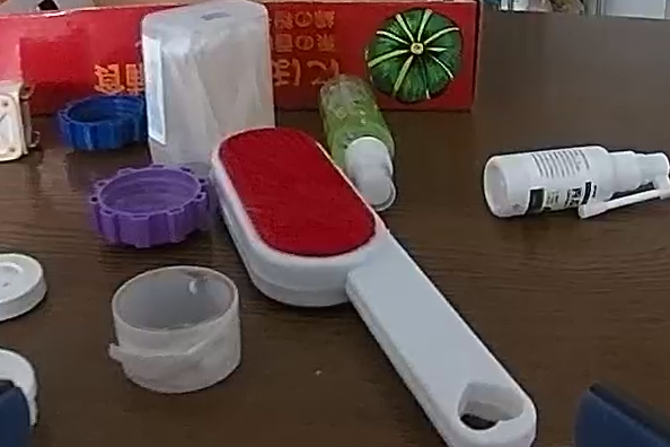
Prompt: Relative to the blue lid seen at (99, 122), is steering to the right a move away from or toward it?
Response: away from

Prompt: If objects in the photo were listed from top to bottom, which of the purple ridged cap seen at (143, 203) or the blue lid seen at (99, 122) would come earlier?
Response: the blue lid

Prompt: Suppose another picture is butted against this photo's right edge. Is the blue lid seen at (99, 122) nearer that shared border than the opposite edge?
Response: no

Prompt: If you read the image row by row starting at the bottom edge, which of the blue lid seen at (99, 122) or the purple ridged cap seen at (143, 203) comes up first?
Response: the purple ridged cap

